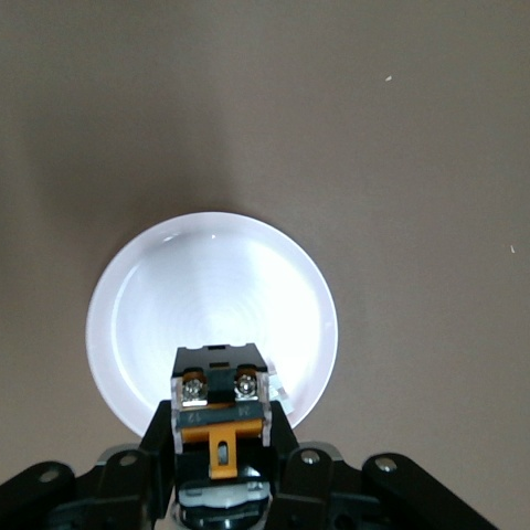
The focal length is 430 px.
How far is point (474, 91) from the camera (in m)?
0.33
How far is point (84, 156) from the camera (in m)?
0.31
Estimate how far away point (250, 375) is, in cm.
13.9
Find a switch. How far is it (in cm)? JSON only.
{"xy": [220, 402], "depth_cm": 13.4}
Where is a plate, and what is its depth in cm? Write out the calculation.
Position in the image: (215, 287)
Opposite edges: (86, 327), (335, 315)
Size in the image = sqrt((335 - 86)**2 + (327 - 315)**2) = 249 px
True size ~ 18.5 cm
Distance from the camera = focal length * true size / size in the image = 430 * 18.5 / 249 = 31.9 cm
